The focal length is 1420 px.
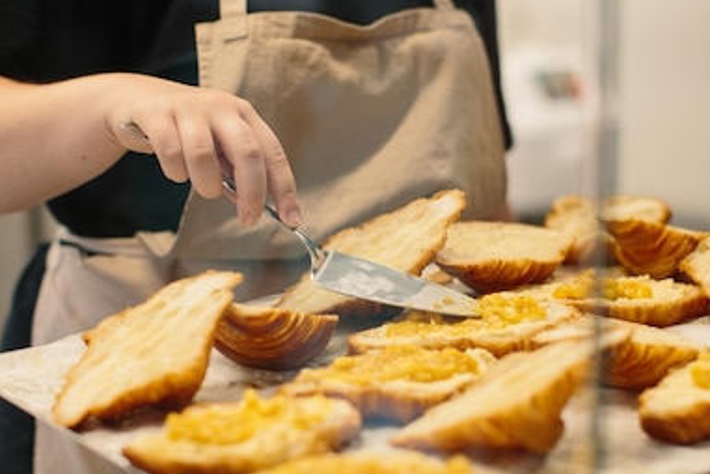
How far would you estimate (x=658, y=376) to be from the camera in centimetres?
99

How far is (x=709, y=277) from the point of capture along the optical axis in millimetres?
1204

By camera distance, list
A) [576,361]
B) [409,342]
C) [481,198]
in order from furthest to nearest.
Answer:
[481,198]
[409,342]
[576,361]

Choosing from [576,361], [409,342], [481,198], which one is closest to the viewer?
[576,361]

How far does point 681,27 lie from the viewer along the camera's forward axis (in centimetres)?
148

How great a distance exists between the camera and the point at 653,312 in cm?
113

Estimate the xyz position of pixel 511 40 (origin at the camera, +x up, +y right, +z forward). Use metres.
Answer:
(0.17, 0.13, 1.20)

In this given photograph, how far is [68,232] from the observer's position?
4.95ft

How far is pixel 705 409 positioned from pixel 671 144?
0.62m

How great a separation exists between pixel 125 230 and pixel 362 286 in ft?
1.09

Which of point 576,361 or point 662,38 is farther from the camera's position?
point 662,38

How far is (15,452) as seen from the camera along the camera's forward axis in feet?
5.22

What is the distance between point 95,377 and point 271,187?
0.63 ft

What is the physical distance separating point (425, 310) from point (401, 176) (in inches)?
8.8

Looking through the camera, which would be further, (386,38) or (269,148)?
(386,38)

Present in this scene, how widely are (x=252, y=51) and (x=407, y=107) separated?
220 millimetres

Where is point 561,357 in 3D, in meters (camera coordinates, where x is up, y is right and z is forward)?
(-0.07, 0.13, 0.87)

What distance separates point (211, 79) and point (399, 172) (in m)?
0.20

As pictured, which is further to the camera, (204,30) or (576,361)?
(204,30)

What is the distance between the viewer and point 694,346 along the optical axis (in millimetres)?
1051

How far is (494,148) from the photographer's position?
128cm

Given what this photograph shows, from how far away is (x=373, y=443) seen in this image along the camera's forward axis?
853 mm

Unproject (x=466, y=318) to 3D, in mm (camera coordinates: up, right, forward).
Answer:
(-62, 86, 1085)
